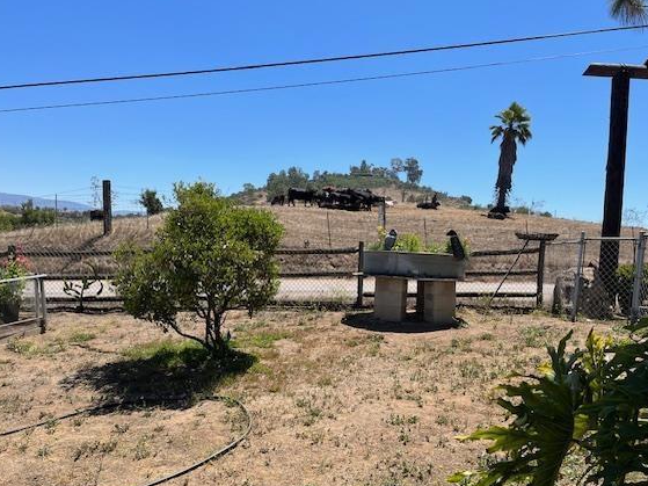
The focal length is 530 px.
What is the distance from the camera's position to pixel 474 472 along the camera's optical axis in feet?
5.50

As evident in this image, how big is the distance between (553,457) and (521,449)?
0.69 feet

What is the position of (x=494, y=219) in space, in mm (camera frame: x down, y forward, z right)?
(-1327, 30404, 9776)

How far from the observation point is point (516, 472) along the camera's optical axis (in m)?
1.44

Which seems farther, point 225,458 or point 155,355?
point 155,355

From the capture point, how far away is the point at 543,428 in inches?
53.7

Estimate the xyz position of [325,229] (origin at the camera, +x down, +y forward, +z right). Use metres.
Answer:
(-0.59, 22.78, 0.06)

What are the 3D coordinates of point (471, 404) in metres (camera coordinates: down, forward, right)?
(1.52, 4.98, 1.39)

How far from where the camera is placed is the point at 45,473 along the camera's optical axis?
3.86 m

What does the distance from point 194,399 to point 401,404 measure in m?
2.08

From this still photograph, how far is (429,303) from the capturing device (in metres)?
9.00

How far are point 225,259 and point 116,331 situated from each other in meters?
3.80

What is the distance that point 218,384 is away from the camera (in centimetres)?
586

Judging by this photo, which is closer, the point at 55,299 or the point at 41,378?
the point at 41,378

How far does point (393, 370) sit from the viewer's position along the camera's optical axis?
6207mm

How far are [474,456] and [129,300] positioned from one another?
4.40 meters

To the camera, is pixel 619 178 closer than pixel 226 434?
No

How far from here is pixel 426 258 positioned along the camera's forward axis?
28.6 feet

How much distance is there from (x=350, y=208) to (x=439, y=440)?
26.7m

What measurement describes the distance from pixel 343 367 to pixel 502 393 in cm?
188

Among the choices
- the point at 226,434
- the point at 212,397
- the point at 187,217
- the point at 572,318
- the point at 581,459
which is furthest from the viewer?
the point at 572,318

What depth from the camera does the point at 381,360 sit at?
6.66 meters

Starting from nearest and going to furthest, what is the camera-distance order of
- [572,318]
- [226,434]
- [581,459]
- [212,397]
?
[581,459], [226,434], [212,397], [572,318]
